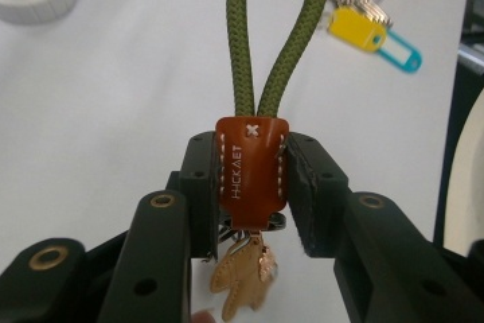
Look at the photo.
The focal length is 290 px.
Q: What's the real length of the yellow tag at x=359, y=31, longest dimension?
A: 4.8 centimeters
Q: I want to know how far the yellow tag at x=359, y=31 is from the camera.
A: 22.9 centimeters
